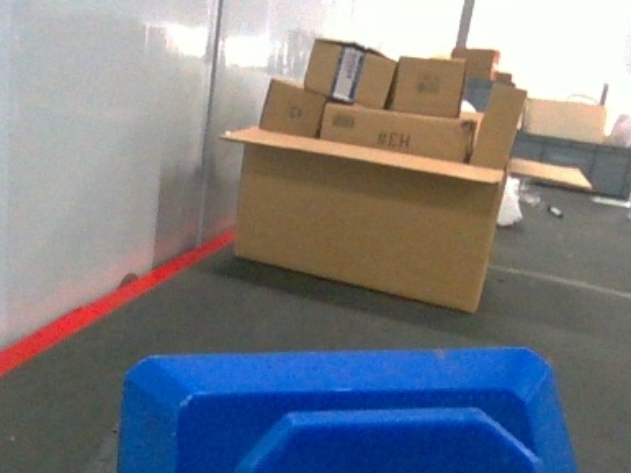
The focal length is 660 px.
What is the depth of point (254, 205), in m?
1.247
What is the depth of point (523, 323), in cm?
113.5
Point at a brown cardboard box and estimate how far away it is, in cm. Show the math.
Position in the image: (430, 85)
Edges: (394, 81), (464, 89)
Apparent size = sqrt((464 - 394)**2 + (89 - 81)**2) = 70 px
True size ~ 12.0 cm
Distance from the camera = focal length * true size / apparent size = 660 * 12.0 / 70 = 113.1 cm
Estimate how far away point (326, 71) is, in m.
1.179
